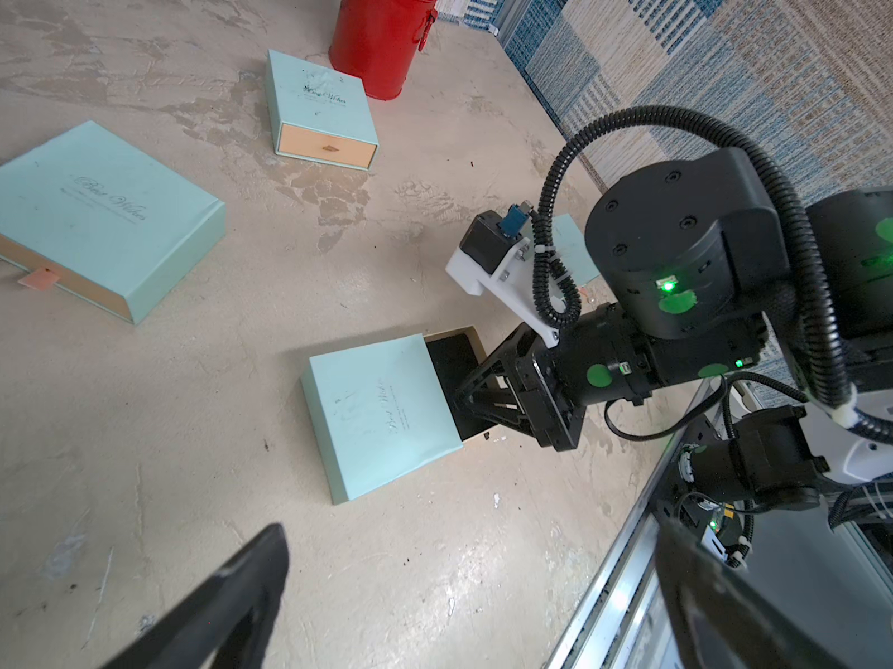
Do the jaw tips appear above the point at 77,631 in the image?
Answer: yes
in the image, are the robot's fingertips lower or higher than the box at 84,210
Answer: lower
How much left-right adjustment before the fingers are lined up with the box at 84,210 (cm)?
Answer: left: 22.1
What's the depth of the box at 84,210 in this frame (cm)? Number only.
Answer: 21.2
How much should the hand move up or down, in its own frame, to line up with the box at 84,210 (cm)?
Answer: up: 4.6
